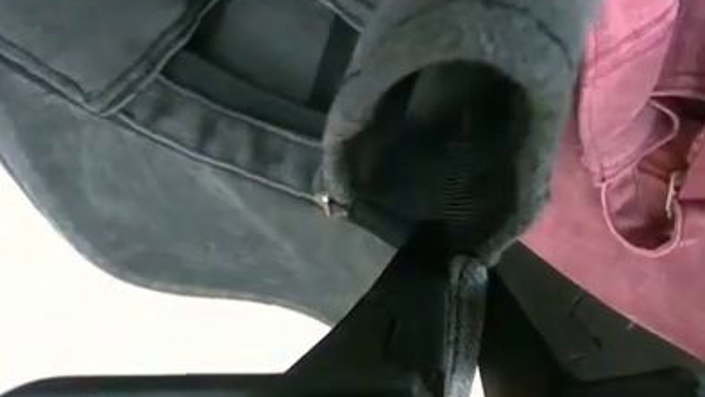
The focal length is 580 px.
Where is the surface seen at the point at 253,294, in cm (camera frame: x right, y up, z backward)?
(-3.5, -3.4, -22.0)

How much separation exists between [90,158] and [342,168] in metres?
0.122

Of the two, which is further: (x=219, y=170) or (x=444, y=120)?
(x=219, y=170)

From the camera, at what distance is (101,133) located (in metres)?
0.190

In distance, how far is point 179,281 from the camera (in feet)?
0.725

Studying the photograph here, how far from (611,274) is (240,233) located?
15.3 cm

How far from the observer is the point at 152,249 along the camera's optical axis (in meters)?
0.214

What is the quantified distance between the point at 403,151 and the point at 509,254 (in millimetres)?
33

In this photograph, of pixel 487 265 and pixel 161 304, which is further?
pixel 161 304

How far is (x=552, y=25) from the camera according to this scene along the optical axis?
0.085 m

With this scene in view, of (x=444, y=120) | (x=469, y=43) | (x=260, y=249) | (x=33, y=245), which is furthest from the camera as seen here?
(x=33, y=245)

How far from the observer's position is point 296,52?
19.3 cm

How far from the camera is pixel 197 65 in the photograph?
0.627 ft

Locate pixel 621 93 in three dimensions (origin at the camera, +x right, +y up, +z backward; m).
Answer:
(0.088, 0.034, -0.181)

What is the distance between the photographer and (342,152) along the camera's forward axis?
10.2cm

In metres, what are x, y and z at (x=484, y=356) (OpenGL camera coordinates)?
(0.020, -0.024, -0.090)

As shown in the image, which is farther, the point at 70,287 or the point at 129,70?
the point at 70,287

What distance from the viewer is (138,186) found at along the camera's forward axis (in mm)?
201

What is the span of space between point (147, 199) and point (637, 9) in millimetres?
166

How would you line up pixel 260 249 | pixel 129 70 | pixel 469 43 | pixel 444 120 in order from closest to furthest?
1. pixel 469 43
2. pixel 444 120
3. pixel 129 70
4. pixel 260 249

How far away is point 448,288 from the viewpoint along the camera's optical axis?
79 mm

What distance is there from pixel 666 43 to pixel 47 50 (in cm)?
18.5

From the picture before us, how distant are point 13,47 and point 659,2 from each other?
0.183 meters
